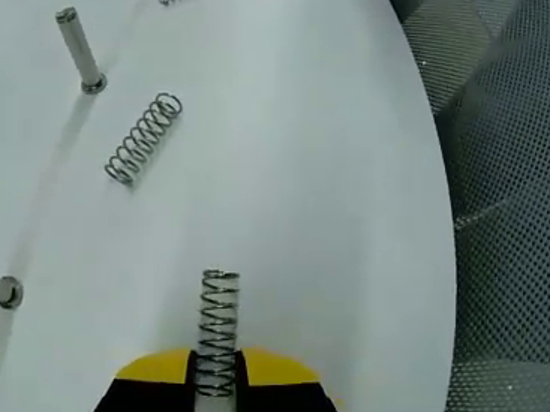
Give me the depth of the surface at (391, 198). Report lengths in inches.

about 6.4 inches

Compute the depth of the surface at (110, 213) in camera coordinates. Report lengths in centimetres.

about 13.6 centimetres

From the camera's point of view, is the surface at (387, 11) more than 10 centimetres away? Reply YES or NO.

YES

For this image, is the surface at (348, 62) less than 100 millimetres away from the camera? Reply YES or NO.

NO

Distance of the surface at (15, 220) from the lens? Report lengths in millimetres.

about 124 millimetres

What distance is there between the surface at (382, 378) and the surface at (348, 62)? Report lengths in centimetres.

about 19.2 centimetres

